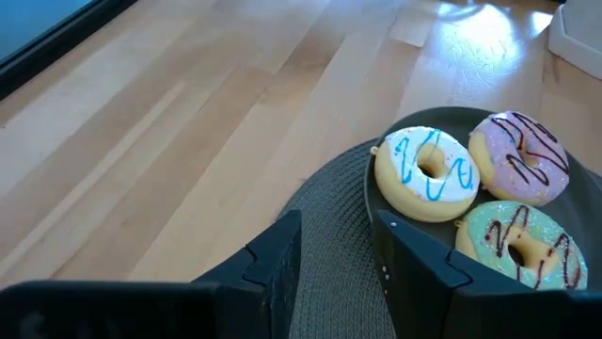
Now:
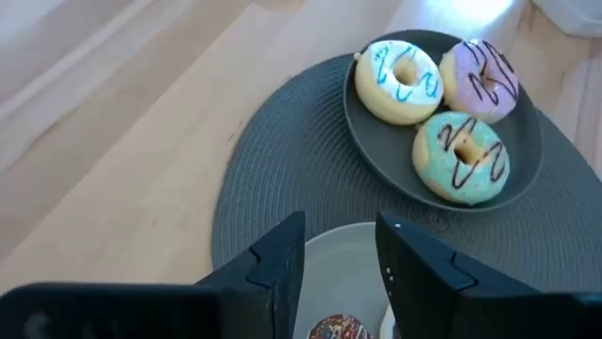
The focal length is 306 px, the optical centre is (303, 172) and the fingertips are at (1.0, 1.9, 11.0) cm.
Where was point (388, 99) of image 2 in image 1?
[419, 199]
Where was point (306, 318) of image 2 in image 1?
out of view
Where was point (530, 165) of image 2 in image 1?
out of view
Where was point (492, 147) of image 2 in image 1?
[557, 242]
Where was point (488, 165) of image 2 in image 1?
[558, 267]
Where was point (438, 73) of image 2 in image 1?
[470, 157]
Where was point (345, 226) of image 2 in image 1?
out of view
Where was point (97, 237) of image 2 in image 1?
out of view
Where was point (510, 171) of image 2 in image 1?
[587, 270]
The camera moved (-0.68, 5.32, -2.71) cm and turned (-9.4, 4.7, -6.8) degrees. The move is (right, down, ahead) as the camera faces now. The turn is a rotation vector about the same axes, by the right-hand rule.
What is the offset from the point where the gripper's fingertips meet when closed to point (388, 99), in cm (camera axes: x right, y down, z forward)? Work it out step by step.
Match in image 1: (419, 199)
Lens distortion: small
Without the rotation = (419, 199) rotated by (9.4, -4.7, 6.8) degrees = (390, 160)
Disparity in y = 160 - 99 = 61 px
Pixels from centre = 160 - 172 = -12 px
Depth = (focal length × move down - pixels from centre × move ahead) / disparity = (306 × 5.32 - (-12) × (-2.71)) / 61 = (1627.92 - 32.52) / 61 = 1595.4 / 61 = 26.2 cm
Right of the camera = (x - centre x) × depth / focal length = (388 - 303) × 26.2 / 306 = 7.3 cm
Down from the camera = (y - centre y) × depth / focal length = (99 - 172) × 26.2 / 306 = -6.3 cm
From the fingertips = (right, down, depth) - fingertips = (7.3, -6.3, 26.2) - (1.0, 1.9, 11.0) = (6.3, -8.2, 15.2) cm
Between the fingers? no
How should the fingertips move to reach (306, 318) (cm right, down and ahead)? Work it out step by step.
Match in image 1: out of view, so can't triangulate
Depth ≈ 20.9 cm
Right of the camera = (x - centre x) × depth / focal length = (306 - 303) × 20.9 / 306 = 0.2 cm
Down from the camera = (y - centre y) × depth / focal length = (318 - 172) × 20.9 / 306 = 10.0 cm
From the fingertips = (right, down, depth) - fingertips = (0.2, 10.0, 20.9) - (1.0, 1.9, 11.0) = (-0.8, 8.1, 9.9) cm
Between the fingers? no
